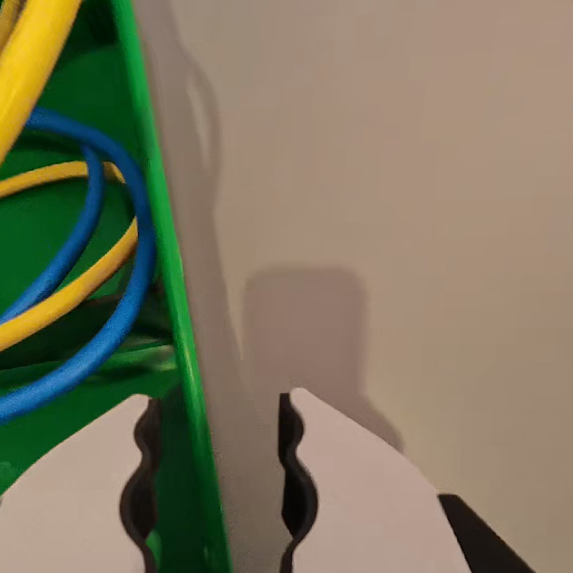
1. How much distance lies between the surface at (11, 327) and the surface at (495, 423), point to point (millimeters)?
Roughly 183 mm
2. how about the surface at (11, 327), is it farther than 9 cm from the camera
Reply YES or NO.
YES
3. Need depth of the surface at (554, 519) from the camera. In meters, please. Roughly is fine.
Roughly 0.21 m
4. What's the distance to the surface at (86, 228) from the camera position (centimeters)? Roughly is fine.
Roughly 18 cm
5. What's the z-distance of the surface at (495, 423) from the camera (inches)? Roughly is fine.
Roughly 9 in
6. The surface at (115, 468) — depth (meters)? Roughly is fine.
Roughly 0.09 m
